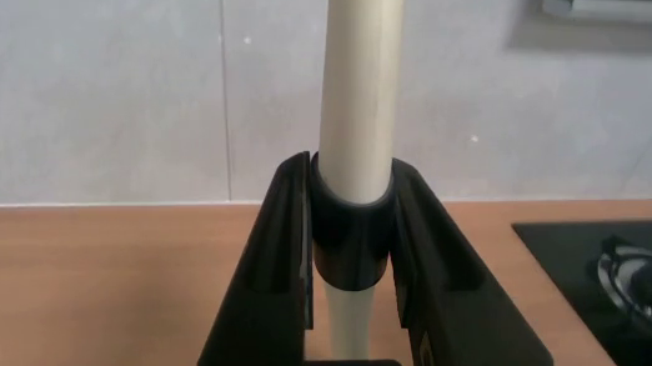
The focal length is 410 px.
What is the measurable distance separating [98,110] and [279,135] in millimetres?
280

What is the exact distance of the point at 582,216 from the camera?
80.7cm

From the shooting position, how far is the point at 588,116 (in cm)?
76.2

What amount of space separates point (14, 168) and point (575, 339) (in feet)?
2.854

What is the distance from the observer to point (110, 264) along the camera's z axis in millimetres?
559

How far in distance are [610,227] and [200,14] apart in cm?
79.4

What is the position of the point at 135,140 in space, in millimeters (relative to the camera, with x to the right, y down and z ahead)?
(-308, -68, 644)

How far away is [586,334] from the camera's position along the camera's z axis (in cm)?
53.4

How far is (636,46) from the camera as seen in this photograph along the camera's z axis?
2.242 ft

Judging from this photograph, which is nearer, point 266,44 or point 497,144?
point 266,44

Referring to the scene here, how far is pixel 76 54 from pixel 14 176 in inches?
9.97

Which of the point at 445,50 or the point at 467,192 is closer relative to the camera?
the point at 445,50

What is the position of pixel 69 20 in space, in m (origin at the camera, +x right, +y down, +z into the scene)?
(-0.342, -0.216, 0.528)

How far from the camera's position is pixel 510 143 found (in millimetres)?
768

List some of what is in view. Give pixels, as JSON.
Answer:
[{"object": "cream handle", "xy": [364, 71]}]

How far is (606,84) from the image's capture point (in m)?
0.726

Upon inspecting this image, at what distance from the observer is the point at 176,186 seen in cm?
70.6
